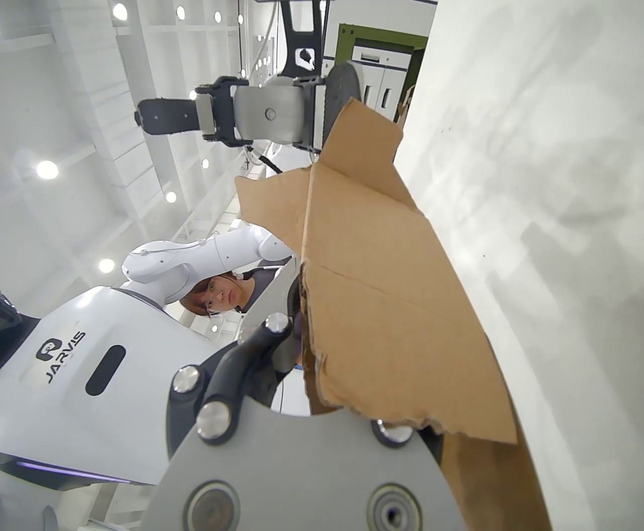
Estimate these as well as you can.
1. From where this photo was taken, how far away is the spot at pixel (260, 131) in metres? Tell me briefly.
Its depth is about 0.187m.
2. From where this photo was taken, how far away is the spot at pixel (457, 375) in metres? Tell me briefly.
Its depth is about 0.074m.
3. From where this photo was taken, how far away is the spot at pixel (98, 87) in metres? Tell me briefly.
Its depth is about 3.026m.
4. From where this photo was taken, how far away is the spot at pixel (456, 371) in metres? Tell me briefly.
Its depth is about 0.075m.
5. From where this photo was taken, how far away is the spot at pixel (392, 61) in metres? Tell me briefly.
Its depth is about 1.175m.
